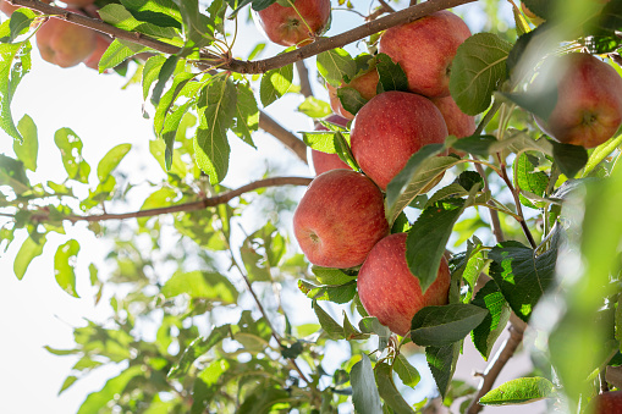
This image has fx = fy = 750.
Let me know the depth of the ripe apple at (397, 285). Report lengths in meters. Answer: 0.55 m
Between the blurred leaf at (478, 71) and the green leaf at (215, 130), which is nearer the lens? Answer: the blurred leaf
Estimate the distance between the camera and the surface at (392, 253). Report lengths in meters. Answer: 0.56 m
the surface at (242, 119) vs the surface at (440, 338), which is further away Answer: the surface at (242, 119)
